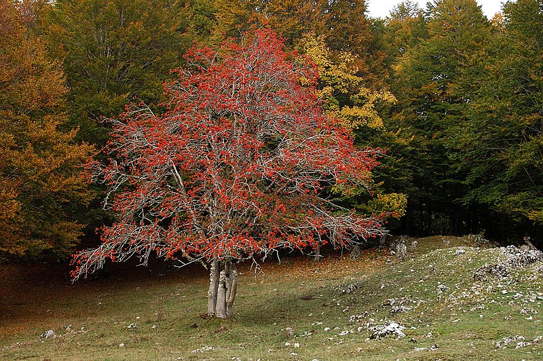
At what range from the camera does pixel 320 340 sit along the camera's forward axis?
13.1 metres

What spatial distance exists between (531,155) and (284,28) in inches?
722

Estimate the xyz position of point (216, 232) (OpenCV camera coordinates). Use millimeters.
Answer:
(-1888, 1794, 16078)

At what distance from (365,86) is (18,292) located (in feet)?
86.5

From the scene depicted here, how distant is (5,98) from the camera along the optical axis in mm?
20625

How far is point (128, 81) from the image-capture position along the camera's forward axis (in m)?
30.1

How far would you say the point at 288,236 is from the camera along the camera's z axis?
1533cm

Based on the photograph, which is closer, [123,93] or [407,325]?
[407,325]

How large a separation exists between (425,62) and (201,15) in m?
23.5

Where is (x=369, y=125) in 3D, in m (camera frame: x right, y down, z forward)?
(6.39, -3.56, 30.30)

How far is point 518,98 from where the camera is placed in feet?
94.4

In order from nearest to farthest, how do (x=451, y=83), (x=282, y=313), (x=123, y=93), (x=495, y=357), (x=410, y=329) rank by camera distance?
(x=495, y=357)
(x=410, y=329)
(x=282, y=313)
(x=123, y=93)
(x=451, y=83)

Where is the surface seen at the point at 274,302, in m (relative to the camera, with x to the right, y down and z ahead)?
(0.14, 5.46, 20.86)

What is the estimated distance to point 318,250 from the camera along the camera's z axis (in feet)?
103

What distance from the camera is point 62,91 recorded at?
73.1ft

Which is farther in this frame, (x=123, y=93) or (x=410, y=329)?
(x=123, y=93)

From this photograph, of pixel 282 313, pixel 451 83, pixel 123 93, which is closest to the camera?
pixel 282 313

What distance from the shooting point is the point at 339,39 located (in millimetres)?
34500

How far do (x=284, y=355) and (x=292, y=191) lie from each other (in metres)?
6.96

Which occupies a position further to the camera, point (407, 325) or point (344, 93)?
point (344, 93)

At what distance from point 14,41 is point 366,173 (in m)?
17.9

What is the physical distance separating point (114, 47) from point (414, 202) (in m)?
26.9

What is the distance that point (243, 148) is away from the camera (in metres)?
16.8
